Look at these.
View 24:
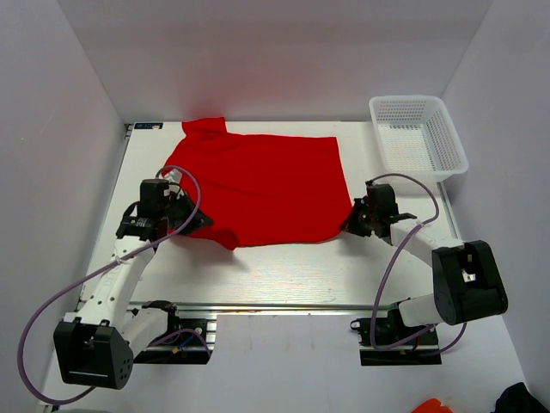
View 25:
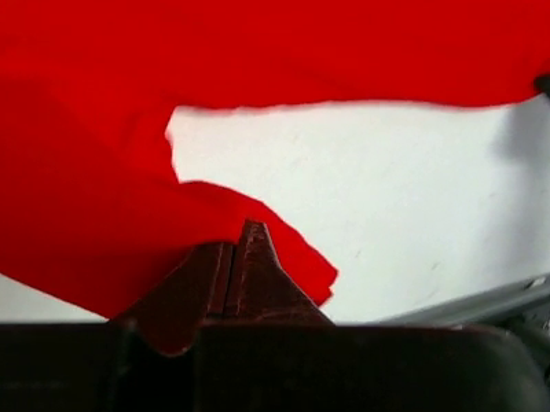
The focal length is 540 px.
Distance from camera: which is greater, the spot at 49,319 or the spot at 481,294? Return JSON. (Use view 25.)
{"result": "spot at 481,294"}
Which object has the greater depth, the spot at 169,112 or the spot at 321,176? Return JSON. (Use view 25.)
{"result": "spot at 321,176"}
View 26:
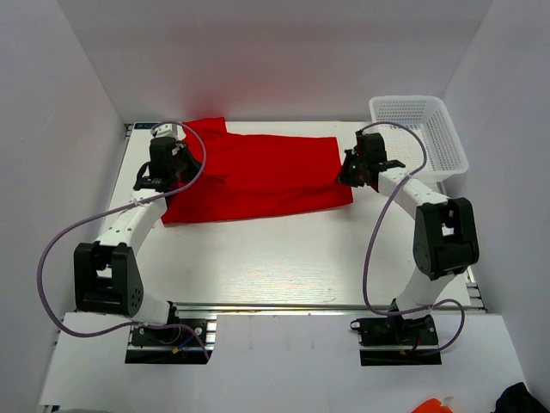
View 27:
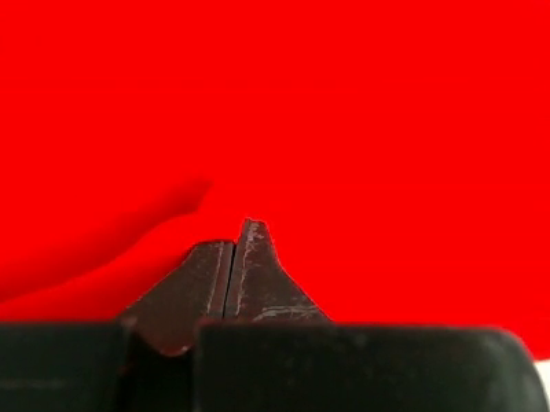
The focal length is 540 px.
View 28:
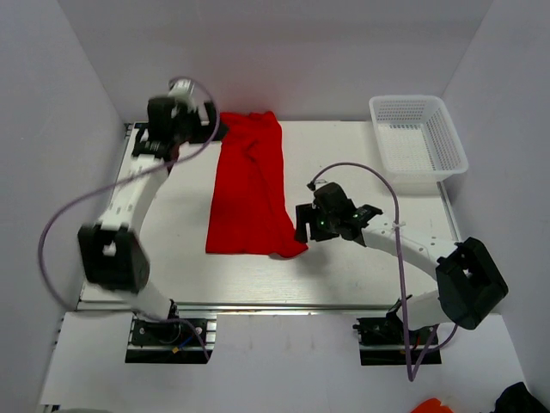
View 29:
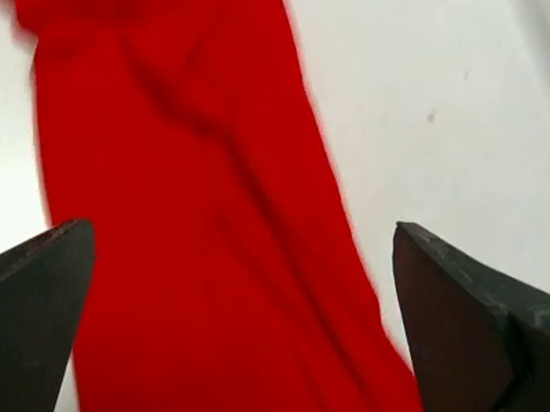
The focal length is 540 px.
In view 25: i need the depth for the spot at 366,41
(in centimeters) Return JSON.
{"result_cm": 33.6}
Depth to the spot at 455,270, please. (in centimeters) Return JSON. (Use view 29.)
{"result_cm": 10.6}
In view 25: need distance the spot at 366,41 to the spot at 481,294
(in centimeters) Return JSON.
{"result_cm": 33.8}
